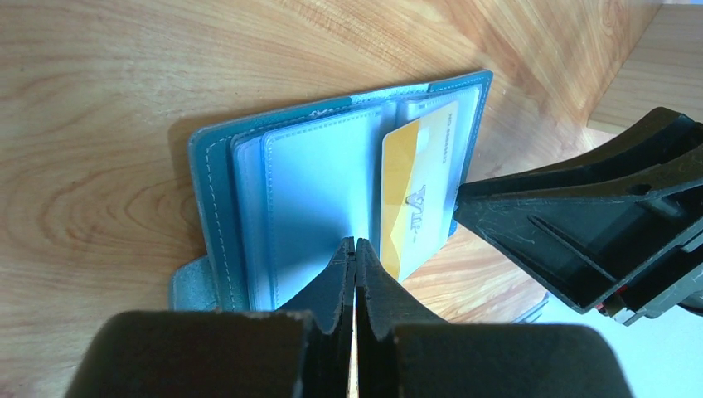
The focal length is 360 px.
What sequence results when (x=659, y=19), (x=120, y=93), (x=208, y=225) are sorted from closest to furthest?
1. (x=120, y=93)
2. (x=208, y=225)
3. (x=659, y=19)

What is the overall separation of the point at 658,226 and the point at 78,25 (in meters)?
0.217

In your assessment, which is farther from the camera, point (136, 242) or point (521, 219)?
point (521, 219)

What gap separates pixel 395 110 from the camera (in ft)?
0.458

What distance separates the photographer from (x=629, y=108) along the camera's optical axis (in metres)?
0.382

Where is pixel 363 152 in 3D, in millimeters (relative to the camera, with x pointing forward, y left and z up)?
(135, -2, 19)

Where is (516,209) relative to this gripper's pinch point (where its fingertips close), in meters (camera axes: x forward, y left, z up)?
(0.030, -0.081, 0.014)

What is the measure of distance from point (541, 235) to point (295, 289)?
127 mm

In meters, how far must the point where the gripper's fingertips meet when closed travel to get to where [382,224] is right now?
0.016

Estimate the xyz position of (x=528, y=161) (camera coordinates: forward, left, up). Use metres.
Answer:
(0.302, -0.144, 0.035)

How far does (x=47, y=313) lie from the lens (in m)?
0.086

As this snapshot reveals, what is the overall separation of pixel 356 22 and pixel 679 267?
179mm

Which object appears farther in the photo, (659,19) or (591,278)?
(659,19)

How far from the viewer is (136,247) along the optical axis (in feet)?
0.311

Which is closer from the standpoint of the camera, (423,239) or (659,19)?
(423,239)

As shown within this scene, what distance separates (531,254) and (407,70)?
0.116 m

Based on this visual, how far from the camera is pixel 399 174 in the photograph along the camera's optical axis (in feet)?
0.491

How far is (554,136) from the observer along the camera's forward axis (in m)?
0.328

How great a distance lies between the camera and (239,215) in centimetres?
10.6

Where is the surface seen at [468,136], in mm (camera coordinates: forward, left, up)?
(191, -59, 35)

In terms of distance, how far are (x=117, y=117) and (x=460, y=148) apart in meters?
0.151

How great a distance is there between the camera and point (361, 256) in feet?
0.394

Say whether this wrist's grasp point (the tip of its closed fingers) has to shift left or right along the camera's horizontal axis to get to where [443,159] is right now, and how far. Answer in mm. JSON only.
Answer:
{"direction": "right", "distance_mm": 43}

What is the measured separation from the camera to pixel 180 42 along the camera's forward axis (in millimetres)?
84

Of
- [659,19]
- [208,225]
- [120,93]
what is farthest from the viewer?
[659,19]

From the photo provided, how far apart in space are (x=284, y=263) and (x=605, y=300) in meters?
0.164

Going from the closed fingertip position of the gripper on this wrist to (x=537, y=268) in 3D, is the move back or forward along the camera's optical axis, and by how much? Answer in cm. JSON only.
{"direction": "forward", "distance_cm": 3.7}
